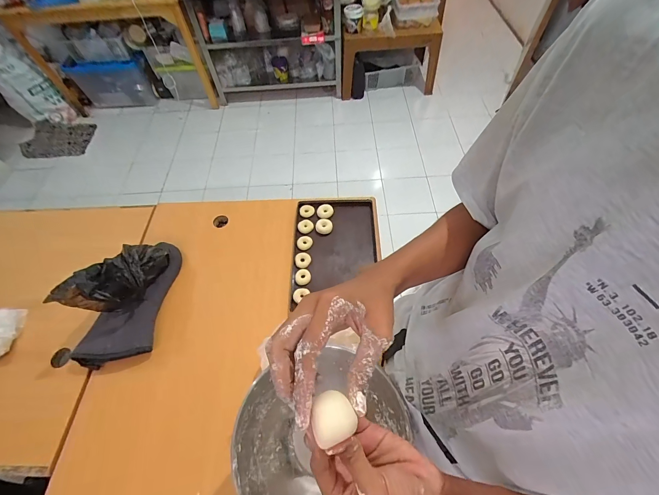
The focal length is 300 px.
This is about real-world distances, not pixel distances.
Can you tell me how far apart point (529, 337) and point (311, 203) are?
76.5 cm

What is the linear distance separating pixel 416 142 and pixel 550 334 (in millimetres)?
2488

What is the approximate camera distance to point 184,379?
777 millimetres

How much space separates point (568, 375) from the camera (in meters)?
0.218

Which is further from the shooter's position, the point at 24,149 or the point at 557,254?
the point at 24,149

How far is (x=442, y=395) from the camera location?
365 millimetres

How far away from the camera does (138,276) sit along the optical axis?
737 millimetres

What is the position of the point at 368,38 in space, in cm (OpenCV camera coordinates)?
(27.1, -146.0, 211.1)

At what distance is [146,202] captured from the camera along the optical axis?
186.8cm

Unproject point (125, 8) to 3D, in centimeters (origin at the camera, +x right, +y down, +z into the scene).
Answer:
(-121.7, -142.8, 180.2)

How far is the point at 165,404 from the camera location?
748mm

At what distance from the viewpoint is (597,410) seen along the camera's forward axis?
195 mm

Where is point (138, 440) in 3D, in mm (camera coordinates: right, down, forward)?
(-453, 458, 715)

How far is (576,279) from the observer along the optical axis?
0.202 m

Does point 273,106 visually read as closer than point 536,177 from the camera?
No

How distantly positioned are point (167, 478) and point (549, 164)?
3.054 ft

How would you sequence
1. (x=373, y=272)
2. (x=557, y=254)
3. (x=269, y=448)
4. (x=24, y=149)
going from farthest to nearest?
1. (x=24, y=149)
2. (x=269, y=448)
3. (x=373, y=272)
4. (x=557, y=254)

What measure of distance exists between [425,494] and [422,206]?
67.26 inches

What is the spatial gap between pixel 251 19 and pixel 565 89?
2.391m

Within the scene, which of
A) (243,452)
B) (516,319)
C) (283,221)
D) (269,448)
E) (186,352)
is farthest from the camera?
(283,221)

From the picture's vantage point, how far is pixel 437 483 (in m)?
0.266

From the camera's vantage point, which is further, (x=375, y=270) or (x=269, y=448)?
(x=269, y=448)

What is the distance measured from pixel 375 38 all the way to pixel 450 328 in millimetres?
2314
